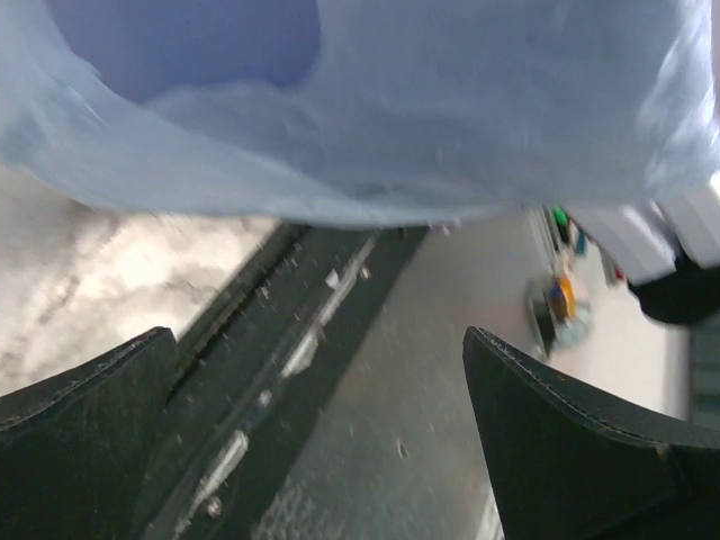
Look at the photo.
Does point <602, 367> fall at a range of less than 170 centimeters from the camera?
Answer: no
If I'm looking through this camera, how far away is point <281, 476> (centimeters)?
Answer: 37.3 centimeters
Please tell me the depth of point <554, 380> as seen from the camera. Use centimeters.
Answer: 10.1 centimeters
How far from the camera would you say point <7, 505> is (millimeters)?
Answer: 71 millimeters
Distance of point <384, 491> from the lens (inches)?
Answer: 19.0 inches
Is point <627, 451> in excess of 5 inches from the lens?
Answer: no
